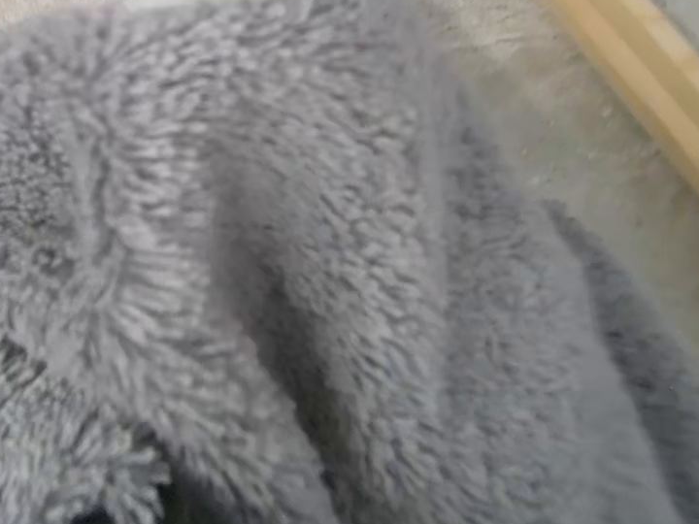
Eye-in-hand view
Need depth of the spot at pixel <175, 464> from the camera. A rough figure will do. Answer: 9 centimeters.
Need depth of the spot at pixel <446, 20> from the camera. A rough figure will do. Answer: 37 centimeters.
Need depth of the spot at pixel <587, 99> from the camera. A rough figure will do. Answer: 36 centimeters.
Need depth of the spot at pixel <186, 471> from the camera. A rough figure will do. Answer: 9 centimeters.
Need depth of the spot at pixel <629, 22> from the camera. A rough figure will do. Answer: 33 centimeters.
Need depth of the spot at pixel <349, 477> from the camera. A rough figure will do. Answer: 12 centimeters.
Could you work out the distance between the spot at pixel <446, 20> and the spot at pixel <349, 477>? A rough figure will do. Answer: 30 centimeters.
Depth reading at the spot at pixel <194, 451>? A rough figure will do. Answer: 9 centimeters.
